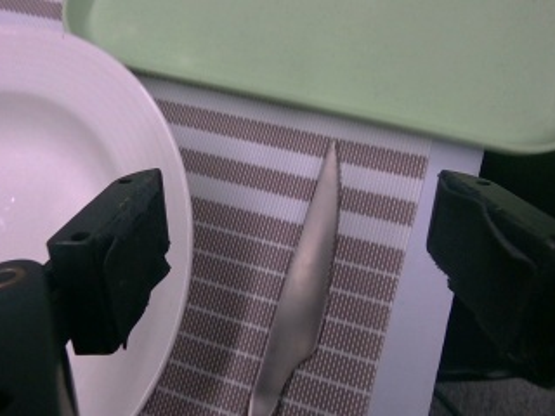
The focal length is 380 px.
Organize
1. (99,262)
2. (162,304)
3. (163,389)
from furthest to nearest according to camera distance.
(163,389)
(162,304)
(99,262)

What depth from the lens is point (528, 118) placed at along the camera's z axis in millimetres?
175

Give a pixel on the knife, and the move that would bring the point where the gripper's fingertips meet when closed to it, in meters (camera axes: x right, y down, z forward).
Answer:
[304, 286], offset (0.004, 0.034, 0.060)

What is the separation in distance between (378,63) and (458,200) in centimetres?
12.1

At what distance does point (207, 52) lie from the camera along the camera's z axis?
0.199 meters

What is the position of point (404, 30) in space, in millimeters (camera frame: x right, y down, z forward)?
(64, -90, 190)

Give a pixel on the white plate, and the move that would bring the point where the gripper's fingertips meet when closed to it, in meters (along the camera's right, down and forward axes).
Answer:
[9, 174], offset (-0.149, -0.020, 0.083)

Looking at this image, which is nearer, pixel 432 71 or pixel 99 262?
pixel 99 262

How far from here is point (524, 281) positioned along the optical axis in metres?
0.071

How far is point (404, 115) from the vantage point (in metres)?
0.182

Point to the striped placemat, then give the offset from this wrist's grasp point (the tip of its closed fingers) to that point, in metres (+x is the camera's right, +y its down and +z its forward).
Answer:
(252, 226), offset (-0.021, 0.007, 0.070)

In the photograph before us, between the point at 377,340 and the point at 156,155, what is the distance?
0.408 feet

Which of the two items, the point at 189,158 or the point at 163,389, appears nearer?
the point at 163,389

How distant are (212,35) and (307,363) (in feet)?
0.563

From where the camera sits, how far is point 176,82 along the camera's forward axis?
200mm

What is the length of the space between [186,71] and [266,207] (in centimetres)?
8.4

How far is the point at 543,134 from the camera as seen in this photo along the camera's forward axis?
173 millimetres

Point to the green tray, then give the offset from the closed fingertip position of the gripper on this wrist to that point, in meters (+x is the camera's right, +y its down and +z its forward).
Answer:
[356,70], offset (0.031, -0.071, 0.077)

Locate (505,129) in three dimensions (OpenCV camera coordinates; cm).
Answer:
(10.6, -3.7, 17.5)

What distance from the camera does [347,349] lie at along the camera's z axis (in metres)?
0.165

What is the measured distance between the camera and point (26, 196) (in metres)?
0.192
